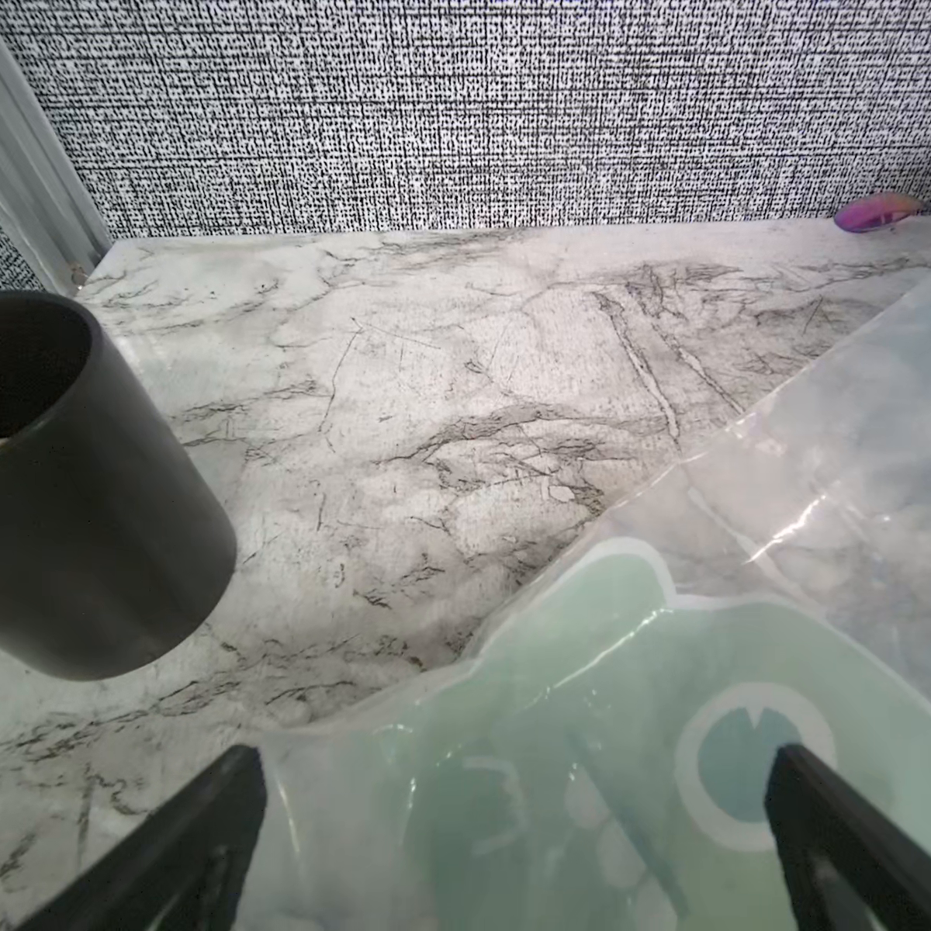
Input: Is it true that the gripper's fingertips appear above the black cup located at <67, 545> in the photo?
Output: no
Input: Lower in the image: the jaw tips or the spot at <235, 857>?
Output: the spot at <235, 857>
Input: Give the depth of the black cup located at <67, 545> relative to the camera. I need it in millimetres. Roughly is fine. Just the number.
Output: 144
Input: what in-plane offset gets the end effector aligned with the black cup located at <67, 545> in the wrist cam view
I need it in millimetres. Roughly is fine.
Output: left 121 and up 7
